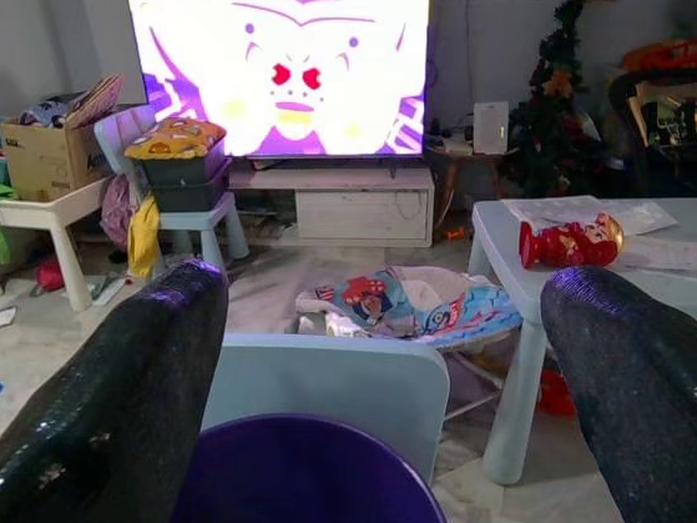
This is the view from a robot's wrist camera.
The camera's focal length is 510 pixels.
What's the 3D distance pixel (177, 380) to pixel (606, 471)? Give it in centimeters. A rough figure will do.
7 cm

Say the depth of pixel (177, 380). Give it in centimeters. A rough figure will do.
7 cm

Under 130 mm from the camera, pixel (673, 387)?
yes

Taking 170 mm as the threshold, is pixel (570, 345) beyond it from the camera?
no

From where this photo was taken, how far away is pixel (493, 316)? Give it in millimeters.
1058 mm

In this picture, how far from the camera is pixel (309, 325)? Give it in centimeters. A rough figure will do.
139 cm

